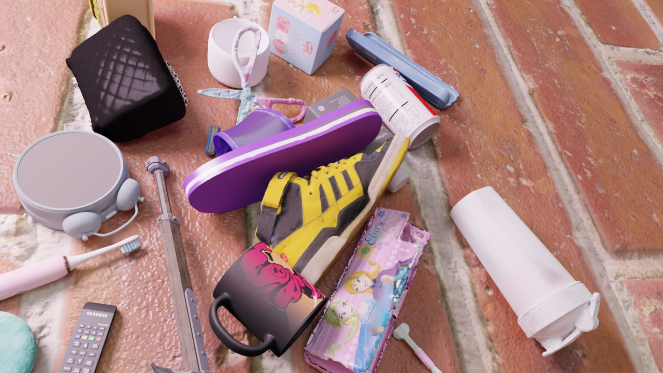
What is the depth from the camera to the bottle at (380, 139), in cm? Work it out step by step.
Opposite edges: (311, 104), (408, 180)
Actual size across the line of sight ≈ 18.4 cm
Apparent size = √((408 - 311)² + (180 - 104)²) = 123 px
Focal length ≈ 480 px
Depth = focal length · actual size / apparent size = 480 · 18.4 / 123 = 71.8 cm
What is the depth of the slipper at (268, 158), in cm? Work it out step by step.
Opposite edges: (187, 199), (381, 122)
Actual size across the line of sight ≈ 27.3 cm
Apparent size = √((381 - 187)² + (199 - 122)²) = 209 px
Depth = focal length · actual size / apparent size = 480 · 27.3 / 209 = 62.7 cm
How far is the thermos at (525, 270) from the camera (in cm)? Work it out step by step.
Opposite edges: (467, 194), (579, 336)
Actual size across the line of sight ≈ 23.9 cm
Apparent size = √((579 - 467)² + (336 - 194)²) = 181 px
Depth = focal length · actual size / apparent size = 480 · 23.9 / 181 = 63.4 cm
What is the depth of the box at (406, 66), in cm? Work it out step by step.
Opposite edges: (348, 31), (452, 103)
Actual size across the line of sight ≈ 22.0 cm
Apparent size = √((452 - 348)² + (103 - 31)²) = 126 px
Depth = focal length · actual size / apparent size = 480 · 22.0 / 126 = 83.8 cm
